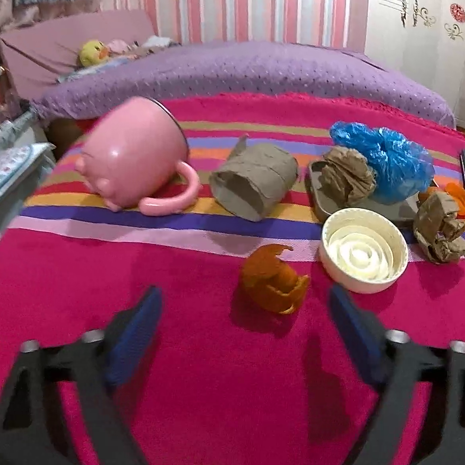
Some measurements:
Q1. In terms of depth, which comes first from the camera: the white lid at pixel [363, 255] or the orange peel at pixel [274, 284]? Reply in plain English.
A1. Between the white lid at pixel [363, 255] and the orange peel at pixel [274, 284], the one closer to the camera is the orange peel.

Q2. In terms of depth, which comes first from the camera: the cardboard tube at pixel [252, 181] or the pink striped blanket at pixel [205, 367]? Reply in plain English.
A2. Between the cardboard tube at pixel [252, 181] and the pink striped blanket at pixel [205, 367], the one closer to the camera is the pink striped blanket.

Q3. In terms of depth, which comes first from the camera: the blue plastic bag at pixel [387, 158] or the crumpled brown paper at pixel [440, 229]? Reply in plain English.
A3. Between the blue plastic bag at pixel [387, 158] and the crumpled brown paper at pixel [440, 229], the one closer to the camera is the crumpled brown paper.

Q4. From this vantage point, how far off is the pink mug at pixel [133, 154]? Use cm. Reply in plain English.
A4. The pink mug at pixel [133, 154] sits 15.2 centimetres from the camera.

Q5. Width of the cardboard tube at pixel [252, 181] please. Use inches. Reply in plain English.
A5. Edge to edge, the cardboard tube at pixel [252, 181] spans 2.5 inches.

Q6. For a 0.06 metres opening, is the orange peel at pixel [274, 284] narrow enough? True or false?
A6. True

